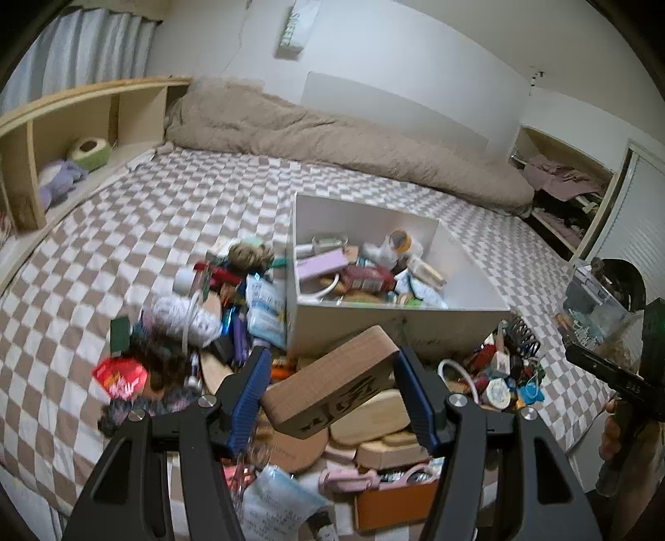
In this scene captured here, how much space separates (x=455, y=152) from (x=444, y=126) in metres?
0.232

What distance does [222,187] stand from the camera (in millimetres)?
621

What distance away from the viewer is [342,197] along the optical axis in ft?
2.425

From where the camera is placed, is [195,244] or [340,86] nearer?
[195,244]

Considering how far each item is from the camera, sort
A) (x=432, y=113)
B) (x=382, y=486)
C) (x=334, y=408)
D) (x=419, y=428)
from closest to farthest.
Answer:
(x=419, y=428), (x=334, y=408), (x=382, y=486), (x=432, y=113)

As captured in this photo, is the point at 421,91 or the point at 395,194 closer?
the point at 395,194

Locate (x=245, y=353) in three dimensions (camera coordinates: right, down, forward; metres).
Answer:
(-0.093, 0.075, 0.264)

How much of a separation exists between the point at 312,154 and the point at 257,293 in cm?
81.7

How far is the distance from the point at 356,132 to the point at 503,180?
2.816 feet

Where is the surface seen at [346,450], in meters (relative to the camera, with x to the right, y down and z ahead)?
(0.017, 0.167, 0.219)

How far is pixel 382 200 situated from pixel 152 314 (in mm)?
752

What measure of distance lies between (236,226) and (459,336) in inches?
18.48

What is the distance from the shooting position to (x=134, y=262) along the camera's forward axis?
1.102 ft

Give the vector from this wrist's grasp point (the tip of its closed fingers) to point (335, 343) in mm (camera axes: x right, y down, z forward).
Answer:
(7, 31, 151)

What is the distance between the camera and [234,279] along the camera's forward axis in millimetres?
358

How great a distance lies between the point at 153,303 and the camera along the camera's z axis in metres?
0.226

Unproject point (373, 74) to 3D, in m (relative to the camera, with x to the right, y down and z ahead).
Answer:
(0.224, -1.071, 0.959)

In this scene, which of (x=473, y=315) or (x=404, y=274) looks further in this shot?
(x=404, y=274)

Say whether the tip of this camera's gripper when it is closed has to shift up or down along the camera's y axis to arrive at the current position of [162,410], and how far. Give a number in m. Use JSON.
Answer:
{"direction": "down", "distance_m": 0.075}

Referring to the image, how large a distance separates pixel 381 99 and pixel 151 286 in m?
1.332

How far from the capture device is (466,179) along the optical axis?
1035 millimetres

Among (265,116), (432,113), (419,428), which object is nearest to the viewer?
(419,428)

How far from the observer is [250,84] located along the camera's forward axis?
842mm

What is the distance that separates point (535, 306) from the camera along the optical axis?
0.559 metres

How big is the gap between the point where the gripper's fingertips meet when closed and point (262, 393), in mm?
46

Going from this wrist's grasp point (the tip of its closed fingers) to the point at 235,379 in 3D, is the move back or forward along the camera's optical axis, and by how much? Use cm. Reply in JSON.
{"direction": "back", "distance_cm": 4.5}

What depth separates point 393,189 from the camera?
3.058ft
